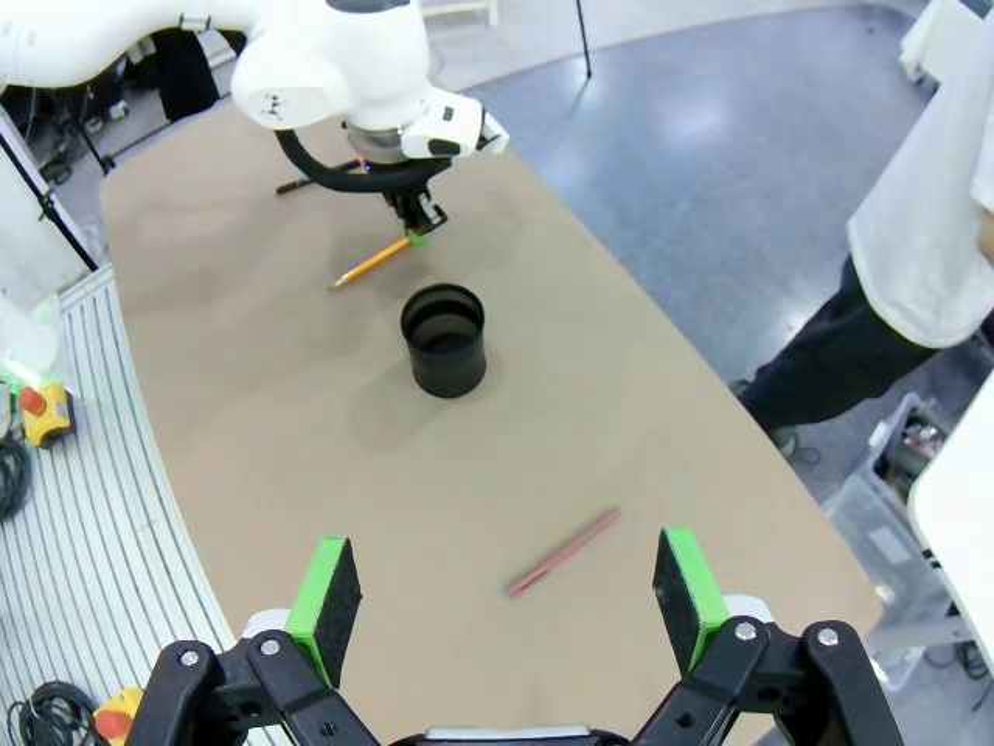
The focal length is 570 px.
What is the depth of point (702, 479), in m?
0.568
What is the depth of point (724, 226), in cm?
193.4
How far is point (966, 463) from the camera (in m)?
0.566
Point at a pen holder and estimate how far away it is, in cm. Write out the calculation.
Pixel: (443, 314)
Edges: (441, 284), (445, 396)
Size in pixels = sqrt((445 - 441)^2 + (396 - 284)^2) = 112 px
Physical size: about 11.8 cm
Distance from the camera = focal length * physical size / size in pixels = 570 * 11.8 / 112 = 60.1 cm
